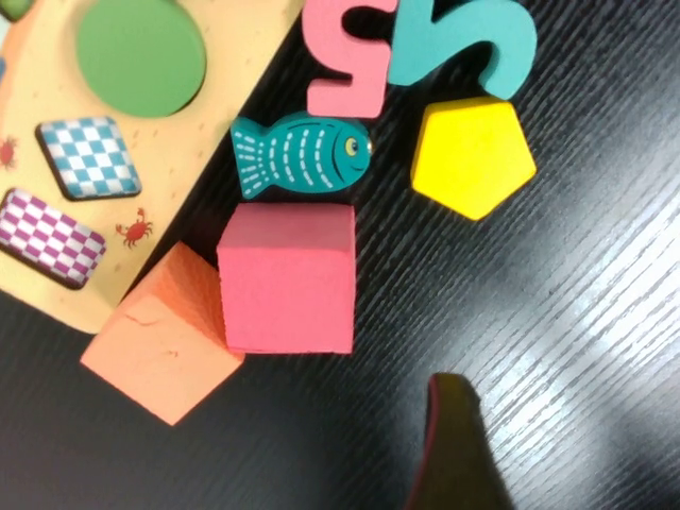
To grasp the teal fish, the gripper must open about 2.3 centimetres.
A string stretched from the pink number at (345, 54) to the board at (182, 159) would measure 5.9 centimetres.
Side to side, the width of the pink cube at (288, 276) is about 3.7 centimetres.
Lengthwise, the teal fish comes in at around 3.9 centimetres.
